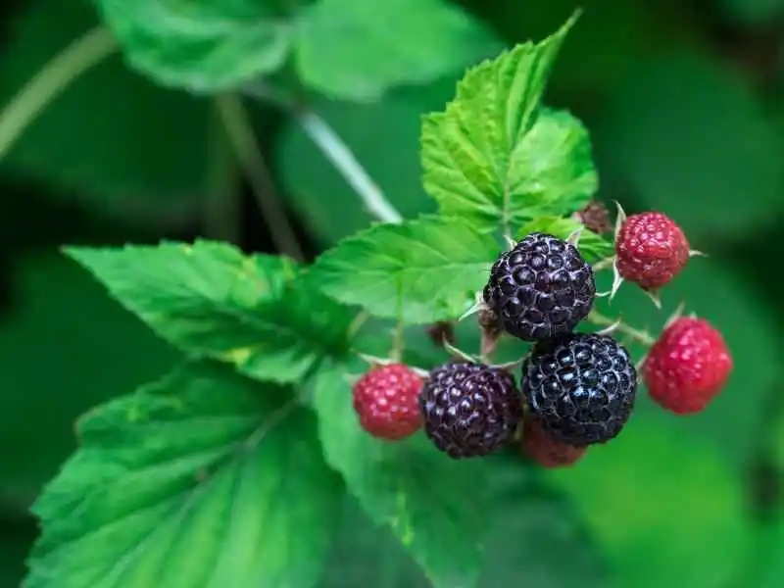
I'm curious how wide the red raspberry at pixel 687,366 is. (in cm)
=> ~1.1cm
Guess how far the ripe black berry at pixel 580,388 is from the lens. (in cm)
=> ~16.6cm
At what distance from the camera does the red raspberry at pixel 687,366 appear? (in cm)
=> ~17.9cm
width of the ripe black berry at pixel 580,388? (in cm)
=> ~1.3cm
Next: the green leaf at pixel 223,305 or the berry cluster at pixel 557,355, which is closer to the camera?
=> The berry cluster
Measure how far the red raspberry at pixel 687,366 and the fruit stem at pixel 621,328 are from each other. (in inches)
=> ~0.3in
